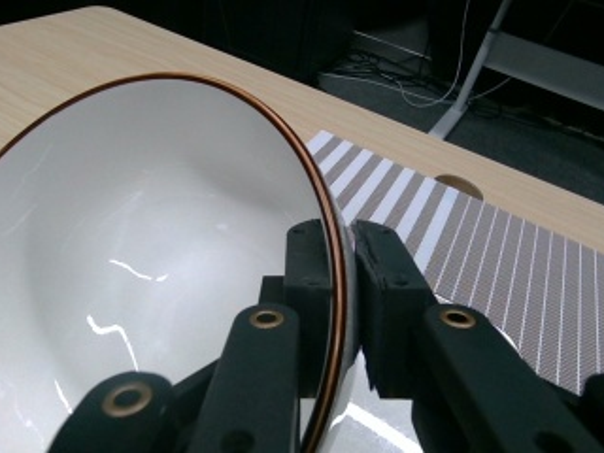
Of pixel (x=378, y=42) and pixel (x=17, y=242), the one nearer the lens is pixel (x=17, y=242).
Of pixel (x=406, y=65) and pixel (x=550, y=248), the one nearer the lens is pixel (x=550, y=248).
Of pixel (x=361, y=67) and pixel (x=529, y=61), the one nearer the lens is pixel (x=529, y=61).
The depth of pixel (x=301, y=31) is 157 centimetres.
